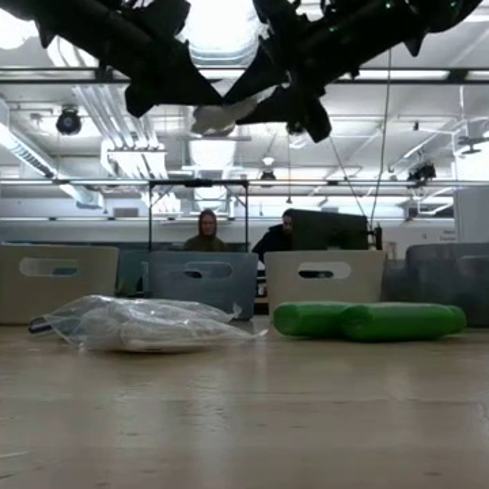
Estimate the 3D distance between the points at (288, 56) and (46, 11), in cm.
26.3
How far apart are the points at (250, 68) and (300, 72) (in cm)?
5.5
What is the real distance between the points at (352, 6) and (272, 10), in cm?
12.7
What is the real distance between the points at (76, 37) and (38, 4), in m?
0.056
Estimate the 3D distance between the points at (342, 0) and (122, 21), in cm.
24.6
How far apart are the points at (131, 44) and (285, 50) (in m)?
0.170
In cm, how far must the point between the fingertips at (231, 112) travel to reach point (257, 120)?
3.2
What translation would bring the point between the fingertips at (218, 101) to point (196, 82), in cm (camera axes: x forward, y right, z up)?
-2.1, -2.6, 1.5
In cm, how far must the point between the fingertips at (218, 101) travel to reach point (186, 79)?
4.7
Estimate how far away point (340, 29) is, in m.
0.468
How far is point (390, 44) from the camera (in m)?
0.474
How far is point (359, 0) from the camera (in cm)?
49.0
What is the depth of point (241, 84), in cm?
49.8
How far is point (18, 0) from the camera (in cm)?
47.7
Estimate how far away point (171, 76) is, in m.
0.498
